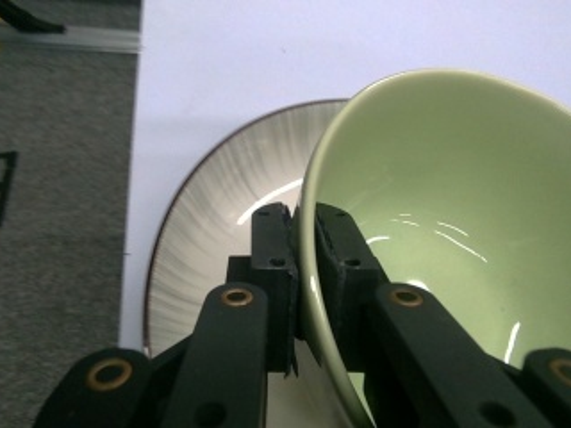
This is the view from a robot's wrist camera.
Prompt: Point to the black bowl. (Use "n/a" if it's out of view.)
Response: n/a

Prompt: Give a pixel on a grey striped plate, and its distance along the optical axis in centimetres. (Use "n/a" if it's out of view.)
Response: 223,197, 14.7 cm

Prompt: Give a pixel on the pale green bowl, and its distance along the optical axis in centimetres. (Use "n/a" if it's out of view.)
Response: 468,239, 14.6 cm

